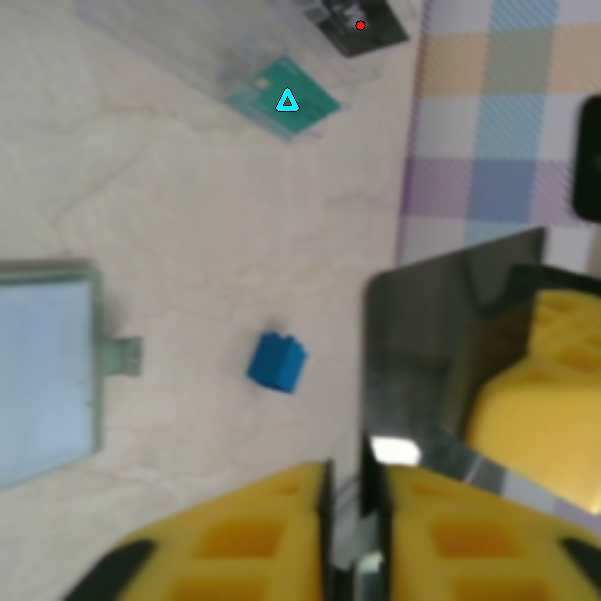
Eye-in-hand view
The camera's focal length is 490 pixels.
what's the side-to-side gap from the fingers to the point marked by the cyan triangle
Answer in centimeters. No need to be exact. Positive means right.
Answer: -5
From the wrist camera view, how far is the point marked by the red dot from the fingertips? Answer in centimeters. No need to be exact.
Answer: 32
